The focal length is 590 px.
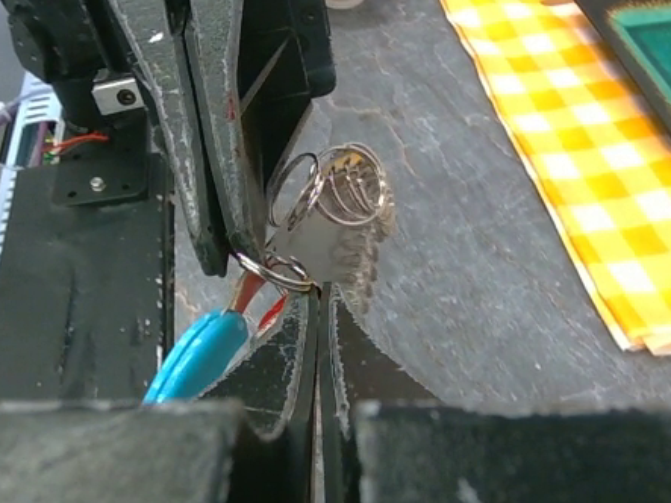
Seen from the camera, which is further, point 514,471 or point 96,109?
point 96,109

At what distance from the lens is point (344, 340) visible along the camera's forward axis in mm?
106

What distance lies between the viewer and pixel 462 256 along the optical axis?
16.02 inches

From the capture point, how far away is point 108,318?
1.263 ft

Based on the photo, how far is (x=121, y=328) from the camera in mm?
382

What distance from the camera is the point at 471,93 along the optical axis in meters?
0.503

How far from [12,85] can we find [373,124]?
1.096 feet

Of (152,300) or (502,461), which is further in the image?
(152,300)

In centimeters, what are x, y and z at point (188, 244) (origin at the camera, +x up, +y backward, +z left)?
(0.5, -42.0, 10.4)

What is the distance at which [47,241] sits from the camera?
420 millimetres

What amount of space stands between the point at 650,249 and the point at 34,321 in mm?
411

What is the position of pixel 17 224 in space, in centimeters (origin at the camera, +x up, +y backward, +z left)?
(2.0, -43.0, 23.4)

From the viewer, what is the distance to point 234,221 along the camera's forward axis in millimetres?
126

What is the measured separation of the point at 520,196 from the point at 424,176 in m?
0.071

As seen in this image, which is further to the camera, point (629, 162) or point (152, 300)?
point (629, 162)

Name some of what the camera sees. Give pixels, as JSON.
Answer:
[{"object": "keyring", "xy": [343, 185]}]

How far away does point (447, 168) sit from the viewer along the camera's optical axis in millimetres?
454

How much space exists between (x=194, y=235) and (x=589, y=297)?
12.75 inches
